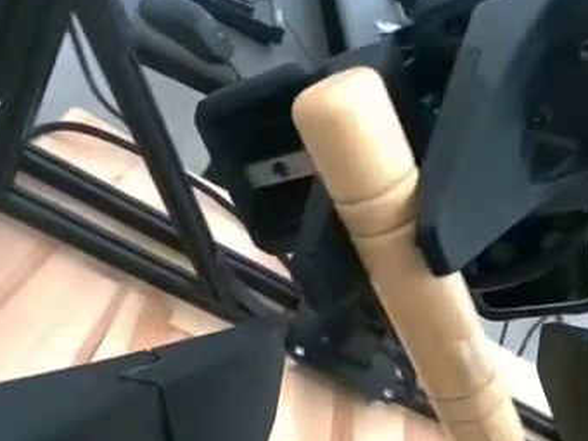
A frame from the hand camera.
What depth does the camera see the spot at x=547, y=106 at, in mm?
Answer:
130
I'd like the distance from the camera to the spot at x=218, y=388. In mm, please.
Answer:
77
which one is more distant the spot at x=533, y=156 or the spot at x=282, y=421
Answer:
spot at x=282, y=421
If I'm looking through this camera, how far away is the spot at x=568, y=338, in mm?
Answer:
95
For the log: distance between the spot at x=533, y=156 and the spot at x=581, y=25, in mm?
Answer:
32
